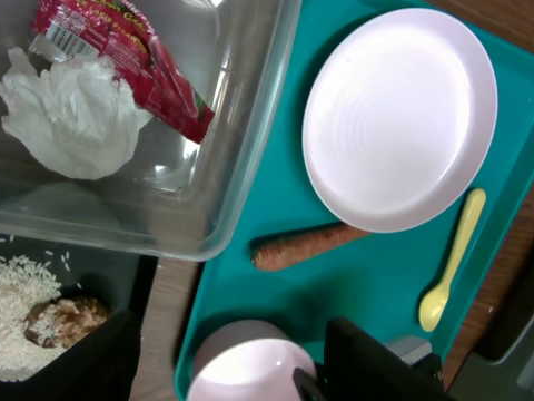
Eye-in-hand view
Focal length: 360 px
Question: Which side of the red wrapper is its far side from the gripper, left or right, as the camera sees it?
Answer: left

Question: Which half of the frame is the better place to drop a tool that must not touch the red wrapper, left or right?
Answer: right

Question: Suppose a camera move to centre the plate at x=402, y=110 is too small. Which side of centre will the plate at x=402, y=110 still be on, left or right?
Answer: right

